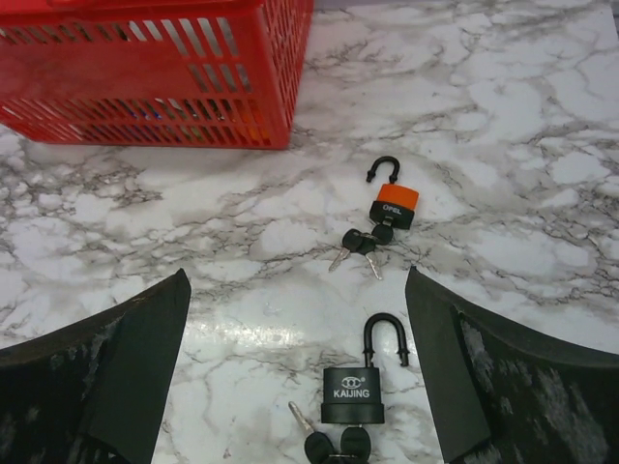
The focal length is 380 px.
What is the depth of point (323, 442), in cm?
33.9
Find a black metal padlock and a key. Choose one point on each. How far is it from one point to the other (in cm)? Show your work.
Black metal padlock: pixel (353, 401), depth ≈ 33.5 cm
Key: pixel (353, 237), depth ≈ 41.4 cm
Gap across the image ≈ 14.5 cm
Depth gap = 41.4 − 33.5 = 7.9 cm
Distance = √(gap across the image² + depth gap²) = √(14.5² + 7.9²) = 16.5 cm
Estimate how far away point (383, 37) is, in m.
0.527
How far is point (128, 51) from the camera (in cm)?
32.6
